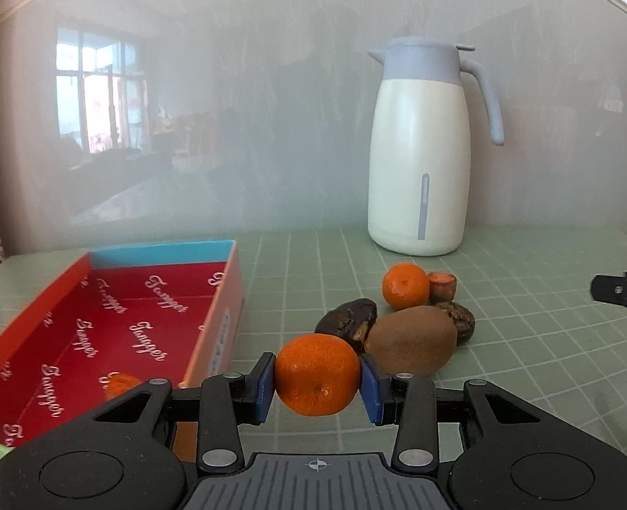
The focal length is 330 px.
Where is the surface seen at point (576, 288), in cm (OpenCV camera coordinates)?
(30.1, 3.2, 29.6)

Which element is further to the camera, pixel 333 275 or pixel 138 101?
pixel 138 101

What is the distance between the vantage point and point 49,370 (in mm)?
197

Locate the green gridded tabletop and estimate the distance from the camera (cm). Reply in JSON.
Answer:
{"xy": [542, 330], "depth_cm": 23.7}

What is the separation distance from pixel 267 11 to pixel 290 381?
47.3 cm

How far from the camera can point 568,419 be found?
0.490 feet

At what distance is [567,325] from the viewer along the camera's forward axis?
9.38 inches

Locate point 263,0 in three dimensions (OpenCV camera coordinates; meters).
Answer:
(-0.071, -0.362, 0.370)

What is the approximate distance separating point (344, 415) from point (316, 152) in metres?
0.369

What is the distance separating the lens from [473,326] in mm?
227

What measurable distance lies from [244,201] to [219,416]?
437mm

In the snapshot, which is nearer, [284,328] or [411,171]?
[284,328]

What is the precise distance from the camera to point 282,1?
1.221ft

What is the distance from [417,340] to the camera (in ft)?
0.618

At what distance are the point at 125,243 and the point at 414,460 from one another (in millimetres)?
567

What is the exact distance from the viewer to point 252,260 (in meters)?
0.383

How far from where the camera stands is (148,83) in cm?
41.2

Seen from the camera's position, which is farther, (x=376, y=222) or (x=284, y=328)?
(x=376, y=222)
